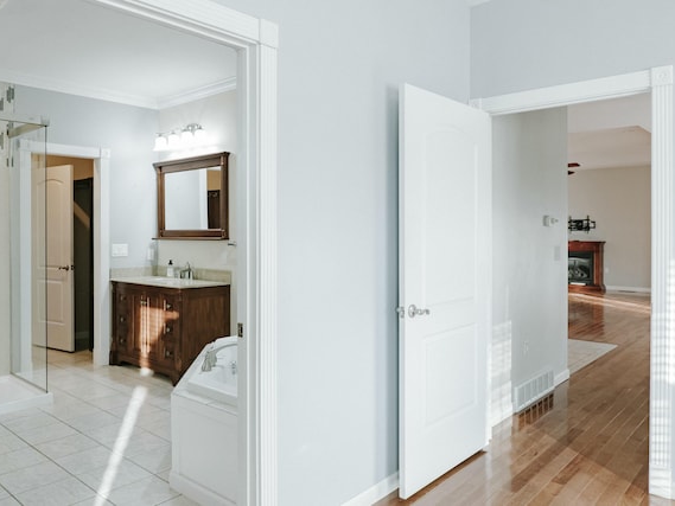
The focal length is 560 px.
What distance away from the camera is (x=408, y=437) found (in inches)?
109

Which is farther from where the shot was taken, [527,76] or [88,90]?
[88,90]

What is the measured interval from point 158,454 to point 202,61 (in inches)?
120

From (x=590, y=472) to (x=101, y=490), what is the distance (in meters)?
2.63

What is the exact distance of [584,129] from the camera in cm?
693

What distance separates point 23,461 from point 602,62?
3.98m

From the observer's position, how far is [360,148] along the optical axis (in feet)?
8.79

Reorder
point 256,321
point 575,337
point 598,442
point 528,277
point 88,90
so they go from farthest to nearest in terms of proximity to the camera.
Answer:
point 575,337 > point 88,90 > point 528,277 > point 598,442 > point 256,321

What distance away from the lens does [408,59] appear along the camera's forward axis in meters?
2.98

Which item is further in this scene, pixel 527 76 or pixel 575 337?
pixel 575 337

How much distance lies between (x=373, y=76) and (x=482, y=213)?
1098mm

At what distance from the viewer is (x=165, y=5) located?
1.84 meters

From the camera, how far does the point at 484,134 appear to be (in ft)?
11.0

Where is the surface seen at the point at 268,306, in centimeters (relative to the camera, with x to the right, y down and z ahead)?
(-27, 21, 220)

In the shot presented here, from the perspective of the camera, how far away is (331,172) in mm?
2519

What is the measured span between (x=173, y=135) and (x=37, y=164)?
135 centimetres

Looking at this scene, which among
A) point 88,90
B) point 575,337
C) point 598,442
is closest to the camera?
point 598,442

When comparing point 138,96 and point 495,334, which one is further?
point 138,96

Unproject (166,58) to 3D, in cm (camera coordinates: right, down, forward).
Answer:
(-139, -158, 452)

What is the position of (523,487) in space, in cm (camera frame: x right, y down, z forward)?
(96, 121, 290)

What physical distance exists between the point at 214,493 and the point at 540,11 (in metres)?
3.10

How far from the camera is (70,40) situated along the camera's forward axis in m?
4.15

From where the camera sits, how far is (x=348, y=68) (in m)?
2.59
